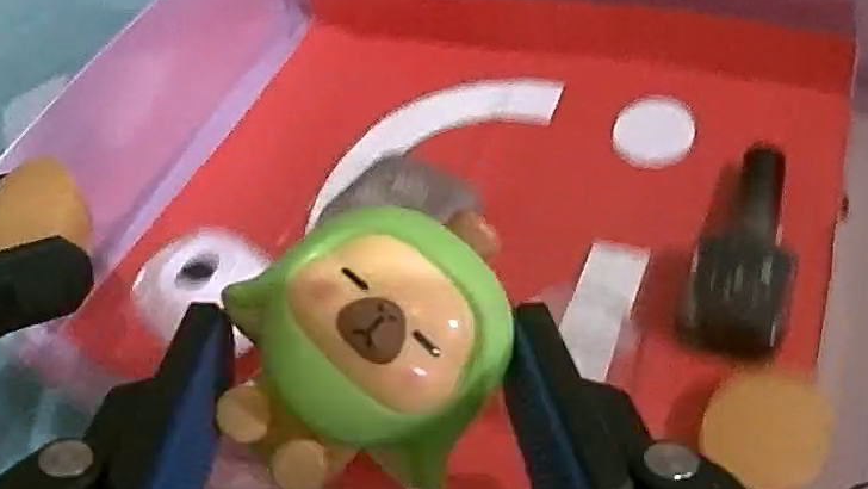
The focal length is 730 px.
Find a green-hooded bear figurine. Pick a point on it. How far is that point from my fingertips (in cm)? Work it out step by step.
Where the fingertips would meet: at (370, 337), depth ≈ 12.9 cm
Green-hooded bear figurine: at (378, 328), depth ≈ 10.0 cm
Forward = object depth - fingertip depth = 10.0 - 12.9 = -2.9 cm
Right of the fingertips ≈ 0.1 cm
Down from the fingertips ≈ -0.9 cm
Straight-line distance = √(forward² + right² + down²) = √((-2.9)² + 0.1² + (-0.9)²) = 3.0 cm
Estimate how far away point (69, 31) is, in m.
0.459
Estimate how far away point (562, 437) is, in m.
0.085
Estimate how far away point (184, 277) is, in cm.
24.0
